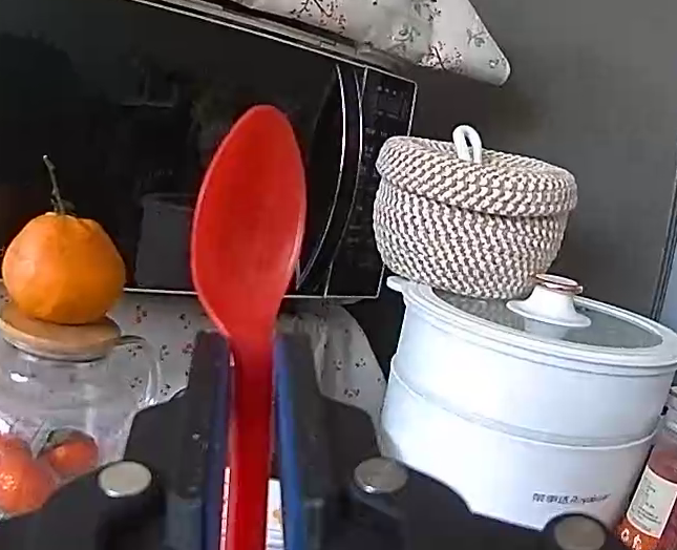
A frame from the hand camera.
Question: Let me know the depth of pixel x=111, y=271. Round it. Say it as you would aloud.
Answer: Thirty-nine centimetres.

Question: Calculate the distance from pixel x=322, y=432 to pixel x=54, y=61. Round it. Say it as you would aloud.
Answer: Forty-four centimetres.

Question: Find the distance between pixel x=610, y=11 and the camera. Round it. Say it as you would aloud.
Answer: Sixty-seven centimetres.

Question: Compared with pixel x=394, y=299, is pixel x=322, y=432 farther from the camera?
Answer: No.

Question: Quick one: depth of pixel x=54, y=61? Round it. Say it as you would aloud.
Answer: Forty-three centimetres.

